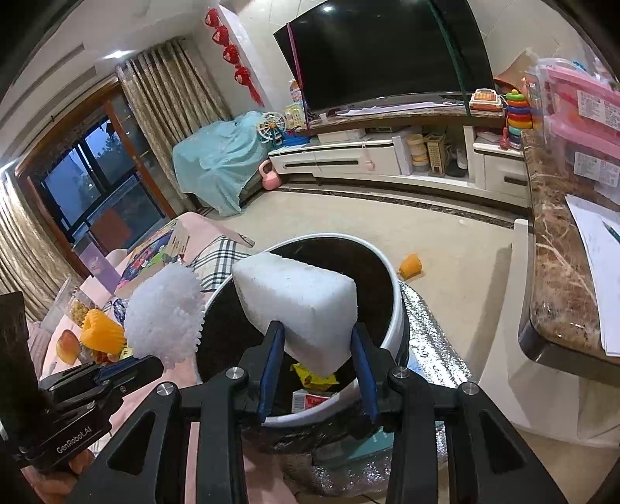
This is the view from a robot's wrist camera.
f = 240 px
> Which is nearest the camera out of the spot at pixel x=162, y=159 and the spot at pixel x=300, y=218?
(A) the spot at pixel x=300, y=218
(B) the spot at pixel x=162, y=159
(A) the spot at pixel x=300, y=218
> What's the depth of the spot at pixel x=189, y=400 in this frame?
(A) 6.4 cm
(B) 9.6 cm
(A) 6.4 cm
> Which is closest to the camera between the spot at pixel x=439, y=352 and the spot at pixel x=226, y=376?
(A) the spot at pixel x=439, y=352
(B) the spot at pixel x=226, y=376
(B) the spot at pixel x=226, y=376
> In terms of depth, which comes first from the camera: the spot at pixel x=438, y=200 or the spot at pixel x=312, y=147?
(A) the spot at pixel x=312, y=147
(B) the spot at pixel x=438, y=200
(B) the spot at pixel x=438, y=200
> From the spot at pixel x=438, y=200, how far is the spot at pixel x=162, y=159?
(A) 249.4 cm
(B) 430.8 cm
(A) 249.4 cm
